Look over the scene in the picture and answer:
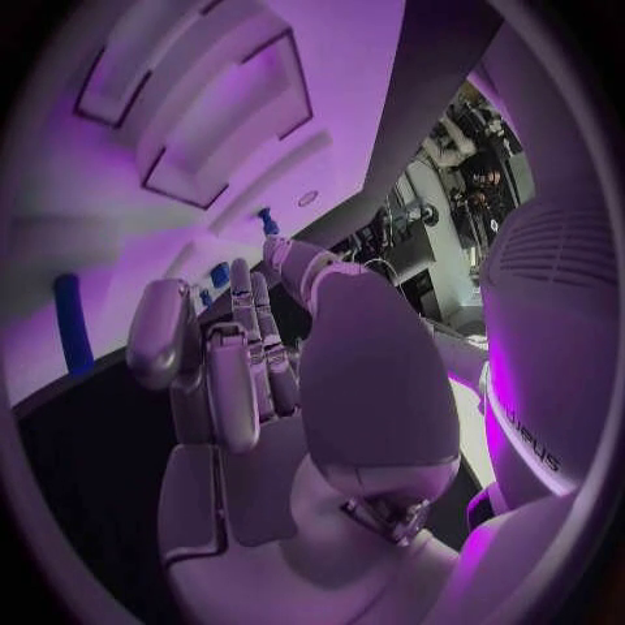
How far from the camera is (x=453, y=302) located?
7.940 ft

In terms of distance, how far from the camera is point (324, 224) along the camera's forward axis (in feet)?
1.032

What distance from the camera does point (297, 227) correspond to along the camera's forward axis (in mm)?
242

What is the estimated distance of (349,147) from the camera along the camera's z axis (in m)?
0.128

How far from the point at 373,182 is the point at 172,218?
275 mm

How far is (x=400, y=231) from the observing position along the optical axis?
1376mm

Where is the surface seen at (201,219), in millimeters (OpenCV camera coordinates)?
(-76, -53, 105)

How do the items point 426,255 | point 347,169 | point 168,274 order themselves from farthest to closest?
1. point 426,255
2. point 347,169
3. point 168,274

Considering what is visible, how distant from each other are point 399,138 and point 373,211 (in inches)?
13.12

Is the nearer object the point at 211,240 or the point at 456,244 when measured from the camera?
the point at 211,240

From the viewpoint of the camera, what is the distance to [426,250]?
1.342 meters

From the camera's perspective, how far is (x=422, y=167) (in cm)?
202.1

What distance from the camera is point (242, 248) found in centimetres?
18.6

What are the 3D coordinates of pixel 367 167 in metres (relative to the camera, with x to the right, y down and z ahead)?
(0.074, -0.143, 0.181)

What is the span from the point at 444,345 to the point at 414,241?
4.150 ft

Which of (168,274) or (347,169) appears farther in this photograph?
(347,169)

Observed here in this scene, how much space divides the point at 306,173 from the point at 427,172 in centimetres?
316.6
